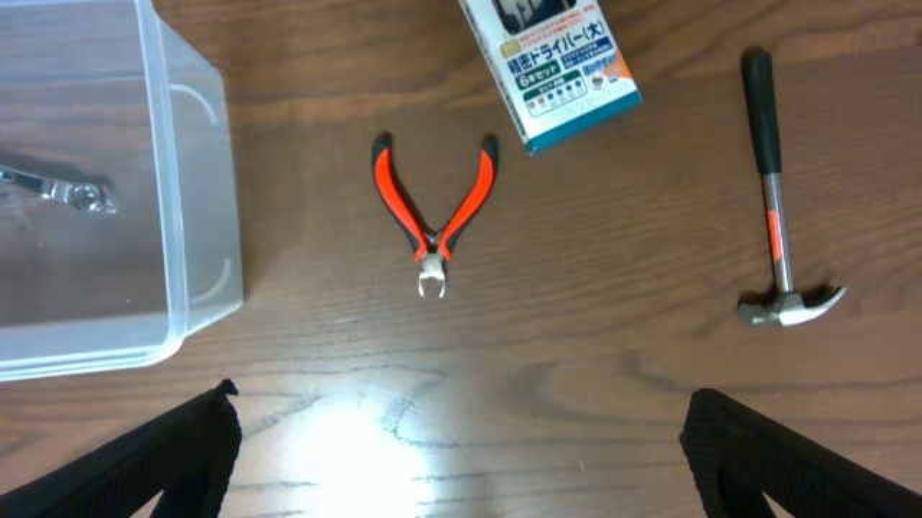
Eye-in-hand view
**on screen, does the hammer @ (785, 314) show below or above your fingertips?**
Above

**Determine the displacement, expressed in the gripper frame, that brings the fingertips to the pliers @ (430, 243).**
Left by 19 millimeters; down by 51 millimeters; forward by 216 millimeters

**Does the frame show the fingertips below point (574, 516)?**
No

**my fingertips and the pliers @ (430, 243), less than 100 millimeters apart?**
No

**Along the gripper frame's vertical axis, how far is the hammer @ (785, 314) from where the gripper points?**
Down by 90 millimeters

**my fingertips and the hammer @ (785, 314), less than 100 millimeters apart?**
No

